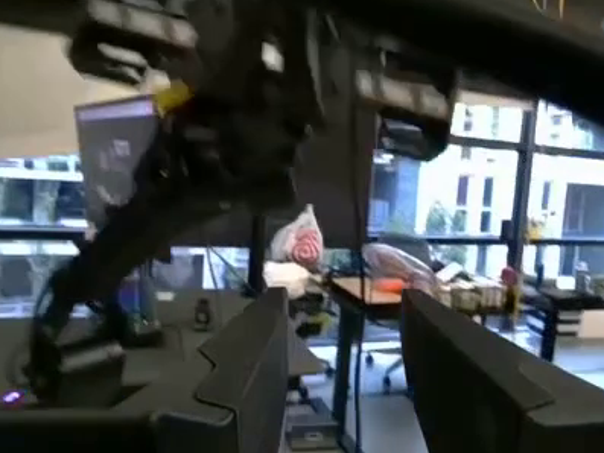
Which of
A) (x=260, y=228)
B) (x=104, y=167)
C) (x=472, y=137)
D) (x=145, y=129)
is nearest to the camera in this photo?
(x=145, y=129)

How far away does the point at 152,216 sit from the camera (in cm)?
38.2

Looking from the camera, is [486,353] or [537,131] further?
[537,131]

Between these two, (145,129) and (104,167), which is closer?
(145,129)

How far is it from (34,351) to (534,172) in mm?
4393

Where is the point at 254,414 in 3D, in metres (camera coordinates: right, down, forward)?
(-0.006, 0.025, 0.066)

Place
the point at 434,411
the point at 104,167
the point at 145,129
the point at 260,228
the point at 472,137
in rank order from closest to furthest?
the point at 434,411, the point at 145,129, the point at 104,167, the point at 260,228, the point at 472,137

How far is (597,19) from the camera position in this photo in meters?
3.767

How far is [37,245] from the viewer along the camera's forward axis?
292.6cm

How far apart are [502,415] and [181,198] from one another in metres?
0.316

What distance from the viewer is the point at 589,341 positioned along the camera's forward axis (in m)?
4.194

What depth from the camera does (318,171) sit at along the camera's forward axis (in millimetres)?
3381

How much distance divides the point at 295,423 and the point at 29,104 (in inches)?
91.02

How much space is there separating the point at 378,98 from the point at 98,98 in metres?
3.042

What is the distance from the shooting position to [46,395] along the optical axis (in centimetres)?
47.4

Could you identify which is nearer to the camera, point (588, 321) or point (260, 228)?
point (260, 228)

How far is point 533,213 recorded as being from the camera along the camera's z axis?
426.3cm

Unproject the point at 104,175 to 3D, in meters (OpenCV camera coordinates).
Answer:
(-0.463, -0.119, 1.148)

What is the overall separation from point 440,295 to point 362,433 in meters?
0.927

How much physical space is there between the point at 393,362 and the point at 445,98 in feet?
11.327

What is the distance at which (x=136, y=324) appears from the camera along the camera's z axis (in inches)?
39.70

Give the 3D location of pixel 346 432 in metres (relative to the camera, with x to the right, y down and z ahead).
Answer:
(0.229, 1.064, 2.538)

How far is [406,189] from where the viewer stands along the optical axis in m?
3.828
